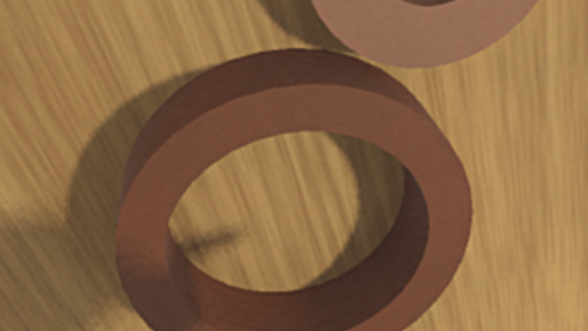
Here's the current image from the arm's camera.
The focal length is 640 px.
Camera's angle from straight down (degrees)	33
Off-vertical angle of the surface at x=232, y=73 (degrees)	0
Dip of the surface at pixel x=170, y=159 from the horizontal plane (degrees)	0
